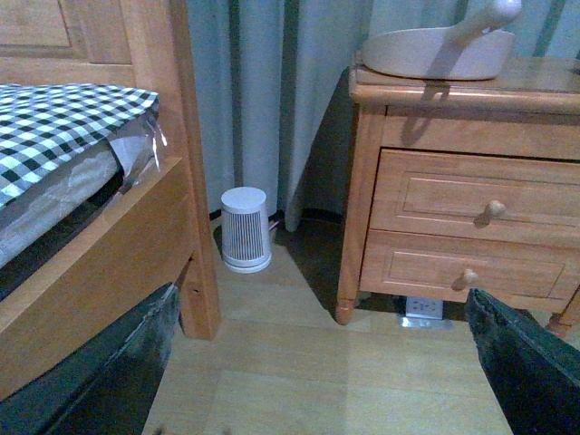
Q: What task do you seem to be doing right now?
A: My gripper is open and holding nothing over the floor, so the exact task isn't clear.
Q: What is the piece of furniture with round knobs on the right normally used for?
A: Storing things in drawers
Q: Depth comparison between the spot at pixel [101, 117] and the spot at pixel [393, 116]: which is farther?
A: the spot at pixel [393, 116]
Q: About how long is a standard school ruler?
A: About 30 centimetres
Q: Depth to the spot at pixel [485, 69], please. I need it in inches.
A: 20.1 in
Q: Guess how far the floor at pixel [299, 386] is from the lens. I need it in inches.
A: 26.1 in
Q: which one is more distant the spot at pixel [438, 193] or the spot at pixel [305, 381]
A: the spot at pixel [305, 381]
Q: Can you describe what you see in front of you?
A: I see a room with a wooden frame on the left that holds something covered in dark and white checked cloth, and a wooden chest of drawers on the right with a pale rounded object on top. Between them, a white cylinder with a ribbed side stands on the floor in front of a blue-grey curtain. Two dark, patterned gripper fingers reach in from the lower corners.
